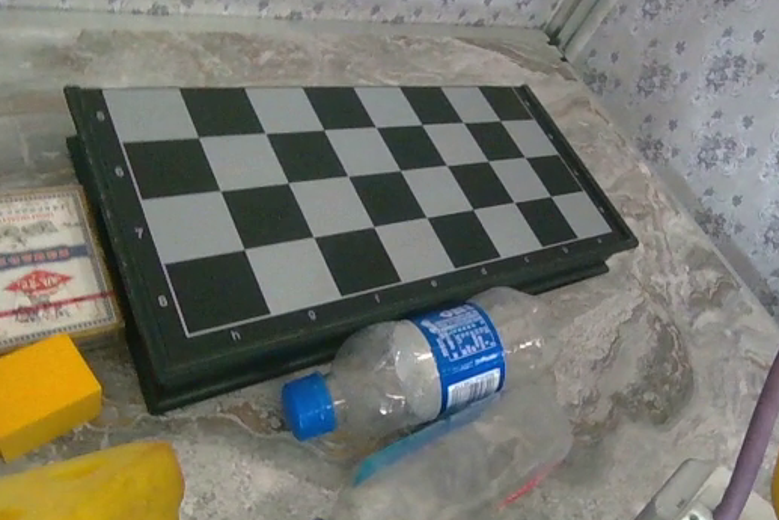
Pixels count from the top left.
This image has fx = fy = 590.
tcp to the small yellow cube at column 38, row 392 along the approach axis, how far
The small yellow cube at column 38, row 392 is 4.7 in ahead.
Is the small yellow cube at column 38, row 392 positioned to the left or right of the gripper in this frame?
It's left for the small yellow cube at column 38, row 392.
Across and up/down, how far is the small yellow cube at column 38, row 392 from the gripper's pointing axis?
It's 7.0 in left and 3.3 in down in the gripper's frame.
